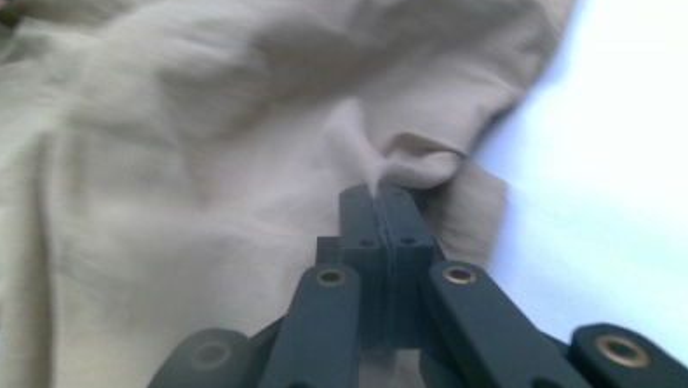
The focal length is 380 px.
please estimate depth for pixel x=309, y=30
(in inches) The camera's distance to pixel x=309, y=30 comes out to 6.8 inches.
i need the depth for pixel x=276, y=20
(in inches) From the lens, pixel x=276, y=20 is about 6.7 inches away.
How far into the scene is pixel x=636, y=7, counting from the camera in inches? Measured from the camera, pixel x=636, y=7 is 10.3 inches away.
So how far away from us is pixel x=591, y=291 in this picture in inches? In camera coordinates, pixel x=591, y=291 has a depth of 5.8 inches.
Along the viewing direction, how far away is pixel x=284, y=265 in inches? The camera's distance to pixel x=284, y=265 comes out to 5.9 inches.
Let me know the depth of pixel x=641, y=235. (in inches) The estimated depth of pixel x=641, y=235 from the camera is 6.3 inches.
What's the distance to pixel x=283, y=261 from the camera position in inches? Pixel x=283, y=261 sits 5.9 inches from the camera.
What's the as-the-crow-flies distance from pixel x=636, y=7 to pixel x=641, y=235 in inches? Measured point to point, pixel x=636, y=7 and pixel x=641, y=235 are 7.6 inches apart.
